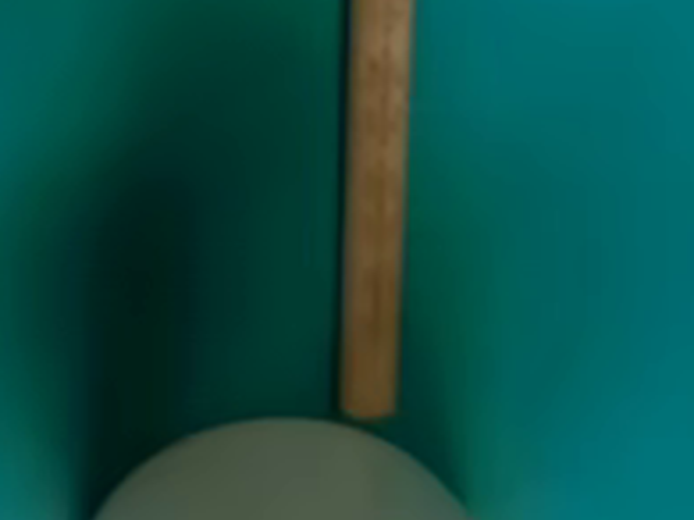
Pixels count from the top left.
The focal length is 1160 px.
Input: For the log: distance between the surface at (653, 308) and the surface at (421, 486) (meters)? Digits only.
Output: 0.037
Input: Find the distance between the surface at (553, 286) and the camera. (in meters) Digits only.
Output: 0.157
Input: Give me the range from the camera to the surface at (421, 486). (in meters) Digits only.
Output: 0.149
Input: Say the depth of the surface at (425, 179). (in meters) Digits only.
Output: 0.152
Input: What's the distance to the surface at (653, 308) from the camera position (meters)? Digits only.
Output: 0.160
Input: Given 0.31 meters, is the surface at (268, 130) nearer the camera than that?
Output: yes
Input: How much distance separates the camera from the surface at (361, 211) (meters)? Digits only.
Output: 0.149
